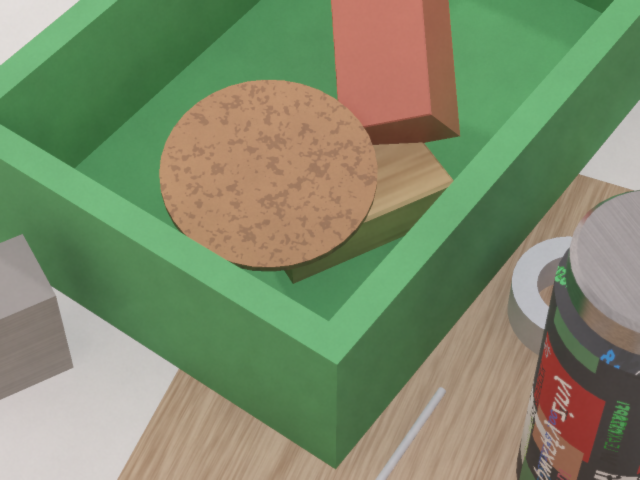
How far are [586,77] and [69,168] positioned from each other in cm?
21.4

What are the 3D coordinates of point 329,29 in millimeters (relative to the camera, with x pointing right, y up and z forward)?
(5, 104, 721)

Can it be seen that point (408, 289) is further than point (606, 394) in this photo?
Yes

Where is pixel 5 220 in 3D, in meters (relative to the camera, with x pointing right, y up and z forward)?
(-0.132, 0.008, 0.611)

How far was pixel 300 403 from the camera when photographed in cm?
55.3

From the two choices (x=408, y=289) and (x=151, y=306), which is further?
(x=151, y=306)

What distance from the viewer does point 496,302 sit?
0.622m

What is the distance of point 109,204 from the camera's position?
0.559 m

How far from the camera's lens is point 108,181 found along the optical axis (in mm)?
661

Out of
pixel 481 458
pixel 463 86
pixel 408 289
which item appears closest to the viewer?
pixel 408 289

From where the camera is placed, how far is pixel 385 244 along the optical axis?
638 millimetres

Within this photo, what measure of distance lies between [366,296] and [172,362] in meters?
0.109

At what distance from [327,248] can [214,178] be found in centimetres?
5.6

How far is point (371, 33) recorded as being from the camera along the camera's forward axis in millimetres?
621

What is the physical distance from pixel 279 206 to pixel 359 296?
7.6 cm

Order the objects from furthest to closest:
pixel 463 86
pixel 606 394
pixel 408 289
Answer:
pixel 463 86
pixel 408 289
pixel 606 394

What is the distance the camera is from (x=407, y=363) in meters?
0.585

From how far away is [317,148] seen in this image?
23.84 inches

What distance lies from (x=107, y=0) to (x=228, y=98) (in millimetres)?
70

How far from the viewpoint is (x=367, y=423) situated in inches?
22.77

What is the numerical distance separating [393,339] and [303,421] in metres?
0.048

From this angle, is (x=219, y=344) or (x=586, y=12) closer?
(x=219, y=344)

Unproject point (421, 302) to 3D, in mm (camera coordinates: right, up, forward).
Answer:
(39, -24, 561)
